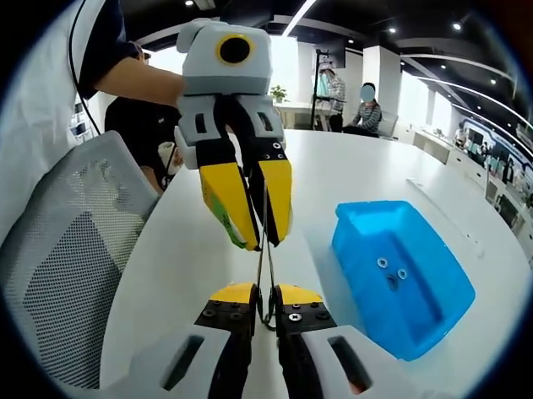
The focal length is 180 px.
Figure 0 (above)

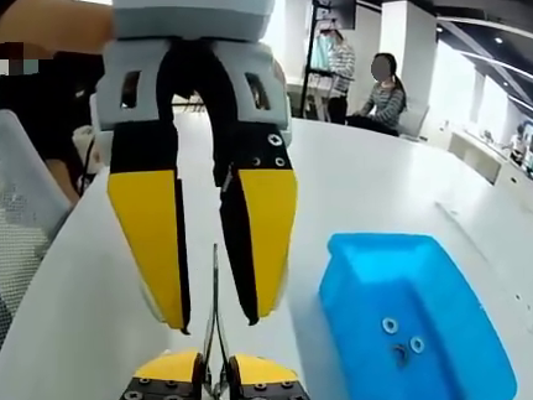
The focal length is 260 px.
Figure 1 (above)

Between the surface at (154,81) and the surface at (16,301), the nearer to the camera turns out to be the surface at (154,81).
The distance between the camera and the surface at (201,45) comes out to 10.9 cm.
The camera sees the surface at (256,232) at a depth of 8.1 cm.
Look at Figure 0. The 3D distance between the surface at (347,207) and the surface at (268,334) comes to 14.8 cm.
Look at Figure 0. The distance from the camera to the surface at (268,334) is 11.6 cm.
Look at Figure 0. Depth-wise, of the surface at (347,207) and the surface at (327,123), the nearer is the surface at (347,207).
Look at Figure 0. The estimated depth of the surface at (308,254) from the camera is 19.0 cm.
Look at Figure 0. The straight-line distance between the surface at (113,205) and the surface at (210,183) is 22.8 cm.
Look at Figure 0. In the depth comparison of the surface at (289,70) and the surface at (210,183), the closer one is the surface at (210,183).
